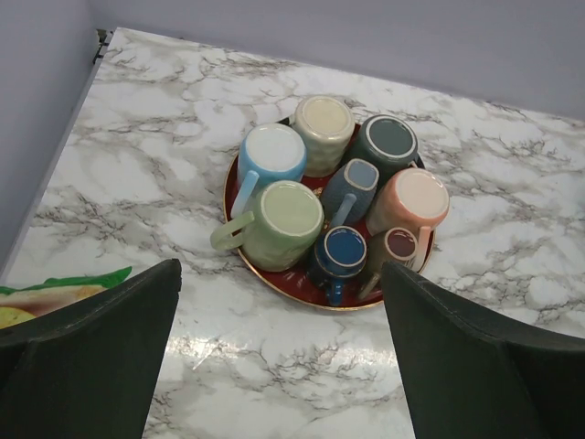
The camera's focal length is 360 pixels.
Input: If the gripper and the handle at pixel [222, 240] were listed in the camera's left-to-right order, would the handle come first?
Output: yes
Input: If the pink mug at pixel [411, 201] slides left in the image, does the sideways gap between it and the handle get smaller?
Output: yes
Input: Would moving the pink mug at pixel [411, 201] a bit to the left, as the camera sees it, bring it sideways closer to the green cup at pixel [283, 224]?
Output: yes
